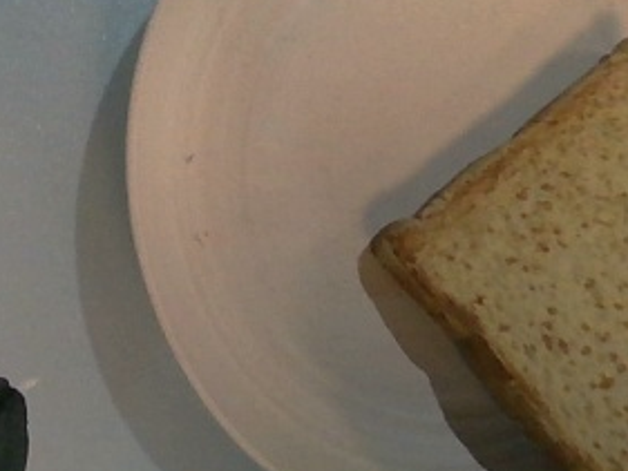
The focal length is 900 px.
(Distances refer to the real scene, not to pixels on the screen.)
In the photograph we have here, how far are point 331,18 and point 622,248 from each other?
0.364ft

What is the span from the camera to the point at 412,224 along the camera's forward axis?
0.255m

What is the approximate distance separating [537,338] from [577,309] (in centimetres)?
1.6

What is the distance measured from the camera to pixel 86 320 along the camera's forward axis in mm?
249

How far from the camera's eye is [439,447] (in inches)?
10.62

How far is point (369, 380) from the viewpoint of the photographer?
0.877 feet

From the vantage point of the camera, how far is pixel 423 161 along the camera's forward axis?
280 mm

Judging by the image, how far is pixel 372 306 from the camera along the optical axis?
26.9cm

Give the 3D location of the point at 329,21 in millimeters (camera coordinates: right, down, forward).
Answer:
(5, -65, 271)

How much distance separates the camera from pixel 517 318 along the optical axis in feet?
0.833

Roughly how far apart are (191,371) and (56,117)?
0.267ft

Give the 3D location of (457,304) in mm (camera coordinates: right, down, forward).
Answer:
(40, 19, 252)

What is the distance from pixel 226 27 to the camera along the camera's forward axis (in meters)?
0.252

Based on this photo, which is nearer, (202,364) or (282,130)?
(202,364)

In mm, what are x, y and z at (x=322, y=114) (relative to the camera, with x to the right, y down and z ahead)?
(3, -36, 270)

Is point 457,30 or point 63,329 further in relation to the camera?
point 457,30

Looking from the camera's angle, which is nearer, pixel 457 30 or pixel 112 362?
pixel 112 362

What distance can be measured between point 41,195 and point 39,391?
2.14 inches

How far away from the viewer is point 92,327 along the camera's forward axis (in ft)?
0.818

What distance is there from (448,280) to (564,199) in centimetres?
4.5
